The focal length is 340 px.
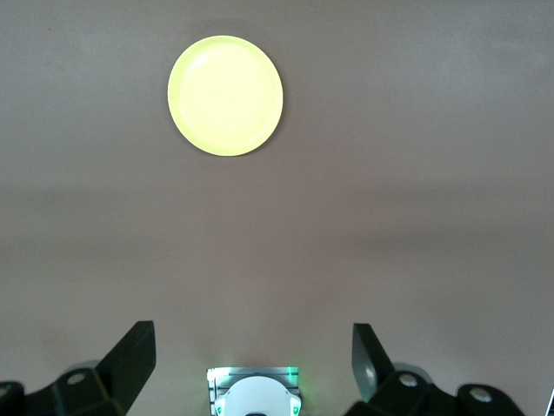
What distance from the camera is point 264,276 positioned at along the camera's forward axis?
0.654 metres

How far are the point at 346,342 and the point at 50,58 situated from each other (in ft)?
2.451

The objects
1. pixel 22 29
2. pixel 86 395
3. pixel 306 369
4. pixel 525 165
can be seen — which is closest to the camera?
pixel 86 395

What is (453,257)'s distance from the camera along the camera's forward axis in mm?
645

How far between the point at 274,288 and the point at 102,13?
55.0cm

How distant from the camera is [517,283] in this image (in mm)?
663

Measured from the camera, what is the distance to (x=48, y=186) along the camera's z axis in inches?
23.60

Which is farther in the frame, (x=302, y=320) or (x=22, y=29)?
(x=302, y=320)

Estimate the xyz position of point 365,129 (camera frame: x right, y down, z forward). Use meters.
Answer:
(0.152, -0.135, 0.575)

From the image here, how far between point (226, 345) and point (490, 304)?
1.805ft

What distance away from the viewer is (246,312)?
67.7cm

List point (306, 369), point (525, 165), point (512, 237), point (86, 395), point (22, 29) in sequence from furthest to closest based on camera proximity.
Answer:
point (306, 369)
point (512, 237)
point (525, 165)
point (22, 29)
point (86, 395)

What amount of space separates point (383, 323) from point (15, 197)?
74.1 cm

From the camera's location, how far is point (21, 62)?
1.772 ft

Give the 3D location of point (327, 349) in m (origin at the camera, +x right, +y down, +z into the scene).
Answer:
(0.106, 0.298, 0.705)

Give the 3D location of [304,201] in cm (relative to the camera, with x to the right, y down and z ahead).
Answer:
(5.0, -1.2, 61.2)

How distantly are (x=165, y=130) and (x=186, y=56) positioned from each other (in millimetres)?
125

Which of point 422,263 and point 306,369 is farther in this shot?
point 306,369

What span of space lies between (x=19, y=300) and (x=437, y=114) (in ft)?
2.827

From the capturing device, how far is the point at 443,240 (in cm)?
63.6

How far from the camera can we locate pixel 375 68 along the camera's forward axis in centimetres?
54.6

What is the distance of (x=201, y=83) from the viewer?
548mm

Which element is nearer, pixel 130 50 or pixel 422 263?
pixel 130 50
